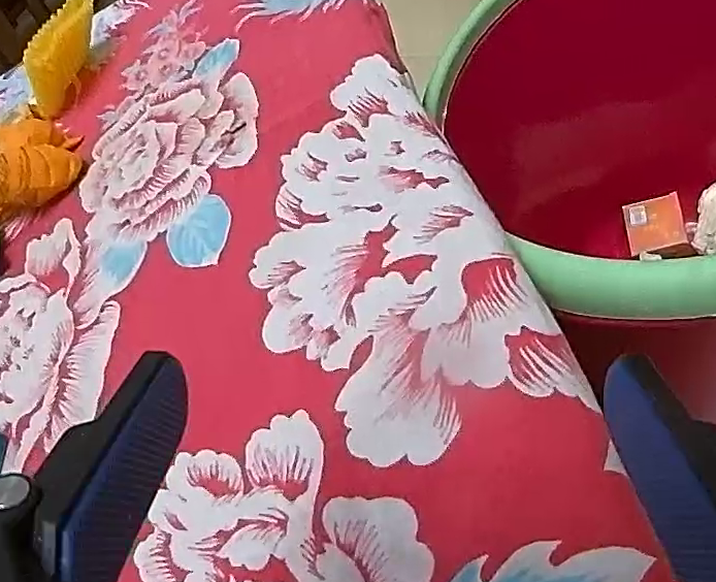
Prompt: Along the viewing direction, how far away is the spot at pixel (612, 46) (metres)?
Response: 0.356

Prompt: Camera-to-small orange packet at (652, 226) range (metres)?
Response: 0.431

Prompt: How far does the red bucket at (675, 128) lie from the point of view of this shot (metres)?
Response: 0.397

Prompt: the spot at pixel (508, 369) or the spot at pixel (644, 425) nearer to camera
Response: spot at pixel (644, 425)

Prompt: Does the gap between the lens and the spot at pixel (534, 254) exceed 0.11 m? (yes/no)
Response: Yes.

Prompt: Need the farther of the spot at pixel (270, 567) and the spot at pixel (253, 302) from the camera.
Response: spot at pixel (253, 302)

